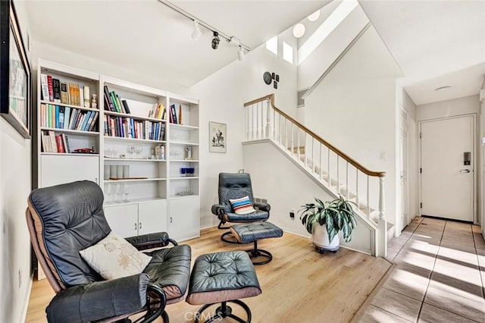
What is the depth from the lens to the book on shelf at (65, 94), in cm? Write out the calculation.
Edges: (64, 82), (65, 104)
Actual span across the view ≈ 24.2 cm
Apparent span = √((65 − 64)² + (104 − 82)²) = 22 px
Focal length ≈ 220 px
Depth = focal length × actual span / apparent span = 220 × 24.2 / 22 = 242.0 cm
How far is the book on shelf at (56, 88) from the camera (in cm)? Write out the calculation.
Edges: (56, 78), (56, 101)
Actual span across the view ≈ 25.7 cm
Apparent span = 101 − 78 = 23 px
Depth = focal length × actual span / apparent span = 220 × 25.7 / 23 = 245.8 cm
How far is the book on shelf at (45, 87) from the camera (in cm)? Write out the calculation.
Edges: (43, 74), (45, 101)
Actual span across the view ≈ 28.5 cm
Apparent span = √((45 − 43)² + (101 − 74)²) = 27 px
Depth = focal length × actual span / apparent span = 220 × 28.5 / 27 = 232.2 cm
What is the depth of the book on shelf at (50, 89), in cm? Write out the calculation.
Edges: (49, 75), (51, 101)
Actual span across the view ≈ 28.6 cm
Apparent span = √((51 − 49)² + (101 − 75)²) = 26 px
Depth = focal length × actual span / apparent span = 220 × 28.6 / 26 = 242.0 cm
